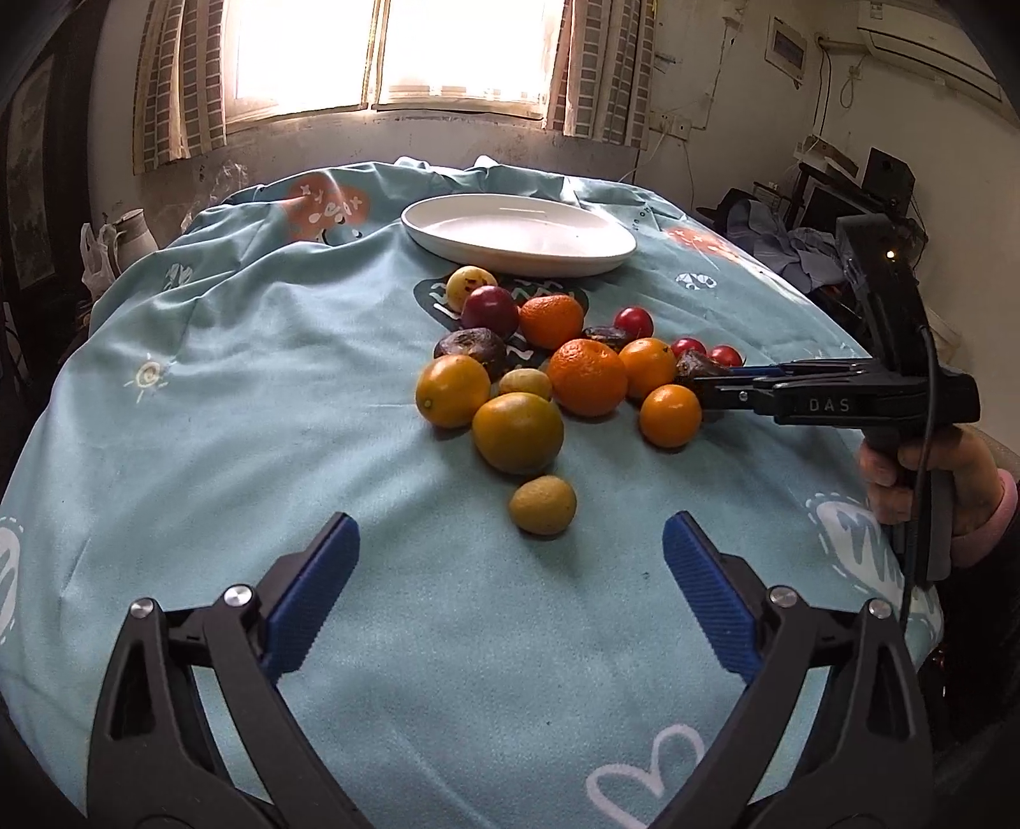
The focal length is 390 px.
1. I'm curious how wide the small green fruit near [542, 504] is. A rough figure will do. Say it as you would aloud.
twenty-six millimetres
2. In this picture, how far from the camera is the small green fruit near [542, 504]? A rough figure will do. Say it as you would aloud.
one hundred fifty-four millimetres
